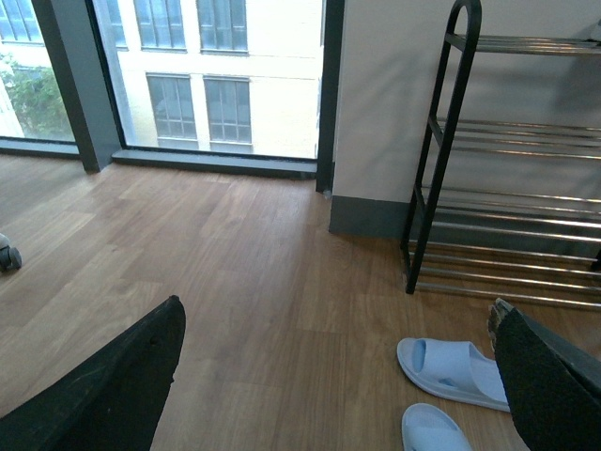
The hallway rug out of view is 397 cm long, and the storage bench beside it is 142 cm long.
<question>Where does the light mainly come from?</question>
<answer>Daylight comes in through the large windows at the back.</answer>
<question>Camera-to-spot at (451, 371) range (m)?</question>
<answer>~0.603 meters</answer>
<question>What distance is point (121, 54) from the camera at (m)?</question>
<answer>~1.399 meters</answer>
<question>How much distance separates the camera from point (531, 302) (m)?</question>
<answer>~0.811 meters</answer>
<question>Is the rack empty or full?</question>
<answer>The part of the rack in view is empty.</answer>
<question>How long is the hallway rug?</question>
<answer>The hallway rug is 397 cm long.</answer>
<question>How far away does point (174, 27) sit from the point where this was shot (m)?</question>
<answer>~1.309 meters</answer>
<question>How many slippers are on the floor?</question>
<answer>Two</answer>
